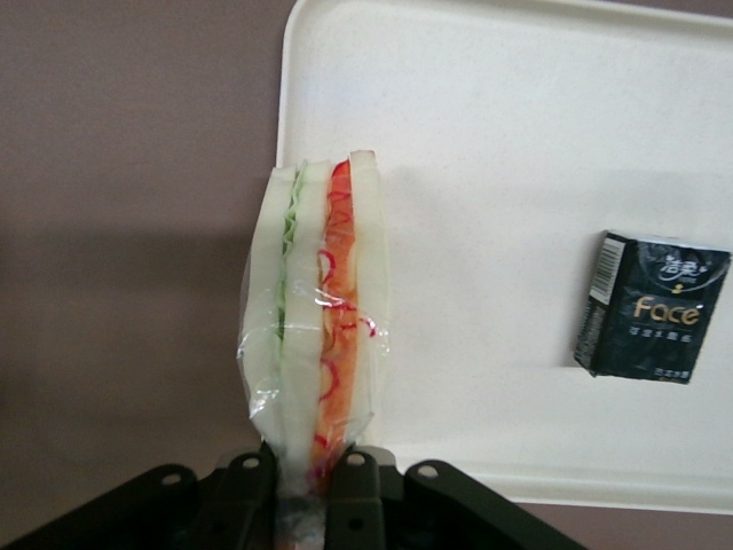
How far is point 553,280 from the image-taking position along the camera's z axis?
0.792ft

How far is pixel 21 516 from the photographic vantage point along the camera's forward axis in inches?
10.51

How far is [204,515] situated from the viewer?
9.0cm

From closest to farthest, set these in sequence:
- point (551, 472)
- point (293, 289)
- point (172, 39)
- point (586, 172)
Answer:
point (293, 289) < point (172, 39) < point (586, 172) < point (551, 472)

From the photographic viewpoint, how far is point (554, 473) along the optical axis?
0.274 m

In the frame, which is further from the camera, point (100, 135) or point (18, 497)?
point (18, 497)

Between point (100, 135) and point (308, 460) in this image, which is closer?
point (308, 460)

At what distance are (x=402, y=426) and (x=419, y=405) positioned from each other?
17mm

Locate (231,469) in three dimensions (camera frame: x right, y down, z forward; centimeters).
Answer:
(-3.5, 4.8, 11.4)

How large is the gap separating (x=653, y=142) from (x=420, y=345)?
159 mm

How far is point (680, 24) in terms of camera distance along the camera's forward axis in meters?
0.211

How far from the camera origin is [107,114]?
21.2 cm

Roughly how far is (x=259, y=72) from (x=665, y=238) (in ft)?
0.707

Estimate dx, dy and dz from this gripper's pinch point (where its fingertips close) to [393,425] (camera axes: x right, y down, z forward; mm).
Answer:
(26, 33, 97)

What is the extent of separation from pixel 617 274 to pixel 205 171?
0.211 m

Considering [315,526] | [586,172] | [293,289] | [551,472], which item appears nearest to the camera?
[315,526]

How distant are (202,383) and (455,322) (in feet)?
0.479

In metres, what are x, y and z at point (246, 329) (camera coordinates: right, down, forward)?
(-0.037, 0.015, 0.135)

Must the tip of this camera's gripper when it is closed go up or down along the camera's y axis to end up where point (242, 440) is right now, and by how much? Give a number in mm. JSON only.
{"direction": "down", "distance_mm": 42}

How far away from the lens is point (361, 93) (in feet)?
0.698

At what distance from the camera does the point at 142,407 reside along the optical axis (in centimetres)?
25.2

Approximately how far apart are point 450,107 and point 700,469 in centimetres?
27.1

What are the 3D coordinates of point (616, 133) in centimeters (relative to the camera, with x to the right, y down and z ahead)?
(12.5, -7.4, 22.3)

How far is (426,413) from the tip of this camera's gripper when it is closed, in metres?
0.108

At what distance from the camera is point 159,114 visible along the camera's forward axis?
0.213 meters

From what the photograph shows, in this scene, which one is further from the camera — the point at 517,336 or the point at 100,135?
the point at 517,336

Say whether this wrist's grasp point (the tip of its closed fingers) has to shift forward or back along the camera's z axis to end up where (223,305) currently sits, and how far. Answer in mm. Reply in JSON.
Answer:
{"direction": "forward", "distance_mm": 76}
